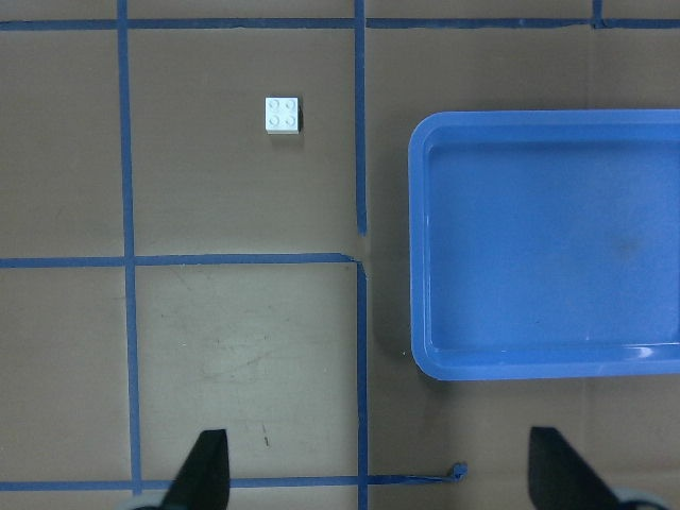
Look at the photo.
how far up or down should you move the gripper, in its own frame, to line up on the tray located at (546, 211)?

Up: 2.6 inches.

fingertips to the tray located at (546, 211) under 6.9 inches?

No.

